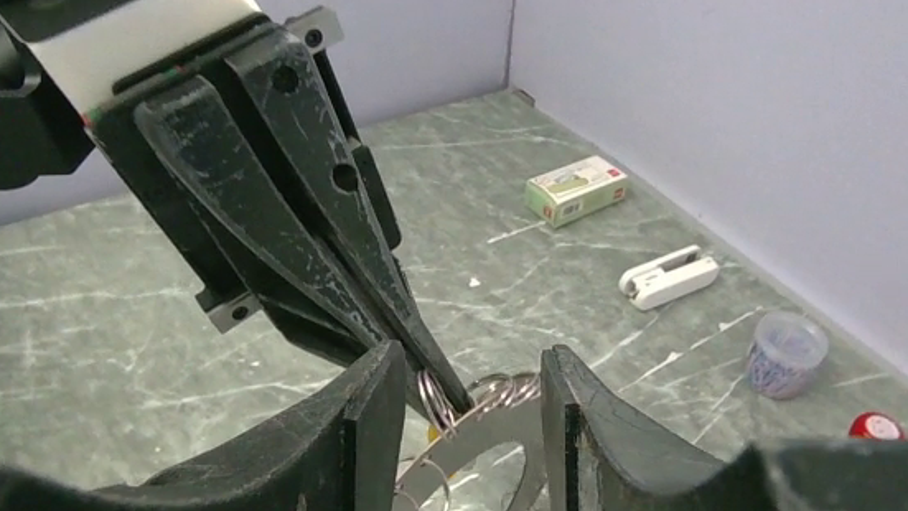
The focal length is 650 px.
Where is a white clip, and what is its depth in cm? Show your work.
Pixel: (659, 281)
Endpoints: (661, 257), (676, 297)
Size in pixels = √((676 − 661)² + (297 − 257)²) = 43 px
Actual size ≈ 4.4 cm
Distance = focal length × actual size ÷ size in pixels = 650 × 4.4 ÷ 43 = 66.5 cm
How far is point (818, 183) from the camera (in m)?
0.637
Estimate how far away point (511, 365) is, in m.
0.586
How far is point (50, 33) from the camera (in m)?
0.162
